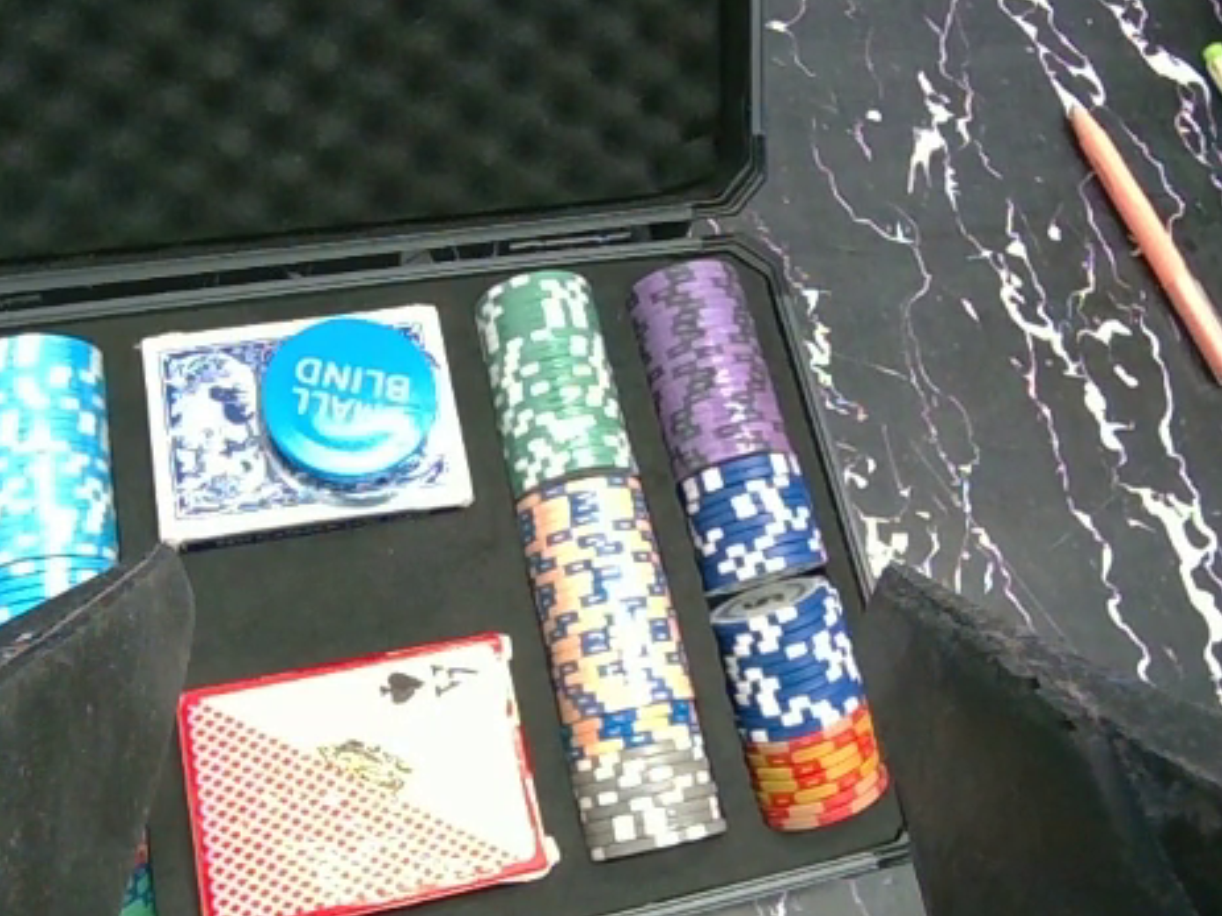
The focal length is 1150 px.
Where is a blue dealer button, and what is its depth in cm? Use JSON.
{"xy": [349, 402], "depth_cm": 32.6}
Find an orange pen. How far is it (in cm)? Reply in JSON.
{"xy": [1112, 170], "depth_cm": 48.7}
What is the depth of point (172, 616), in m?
0.146
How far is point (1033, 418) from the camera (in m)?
0.447
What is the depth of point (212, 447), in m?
0.332
